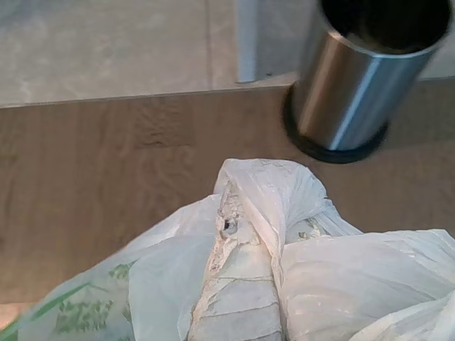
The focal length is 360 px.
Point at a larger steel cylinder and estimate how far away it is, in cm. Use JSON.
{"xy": [373, 40], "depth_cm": 63.2}
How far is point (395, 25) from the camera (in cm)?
60.2
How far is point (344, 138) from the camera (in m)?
0.681
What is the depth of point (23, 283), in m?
0.682
